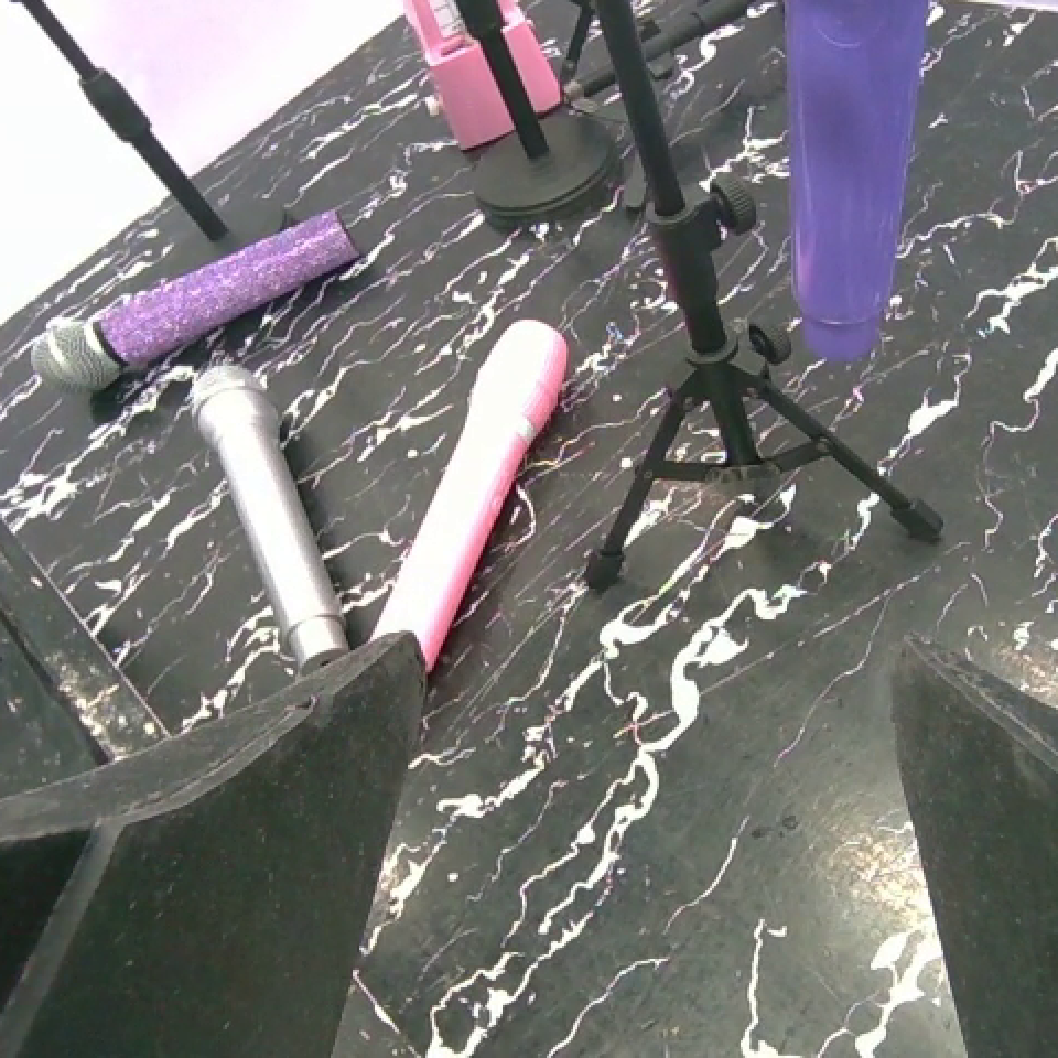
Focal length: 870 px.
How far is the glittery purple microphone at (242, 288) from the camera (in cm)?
60.4
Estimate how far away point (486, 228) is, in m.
0.616
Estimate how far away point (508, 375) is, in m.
0.463
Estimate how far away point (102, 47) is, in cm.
73.7
